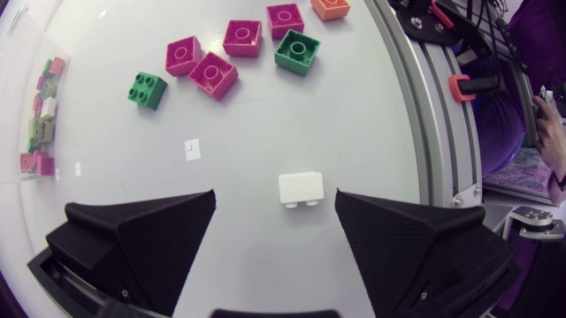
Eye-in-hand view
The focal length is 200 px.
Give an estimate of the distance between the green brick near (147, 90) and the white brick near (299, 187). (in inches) ~6.5in
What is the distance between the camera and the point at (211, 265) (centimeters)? ~16.3cm
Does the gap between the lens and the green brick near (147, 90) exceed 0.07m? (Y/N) Y
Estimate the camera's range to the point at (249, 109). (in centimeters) ~17.8cm
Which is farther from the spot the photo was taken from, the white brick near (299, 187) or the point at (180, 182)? the point at (180, 182)
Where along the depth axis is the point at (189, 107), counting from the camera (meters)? ~0.179m
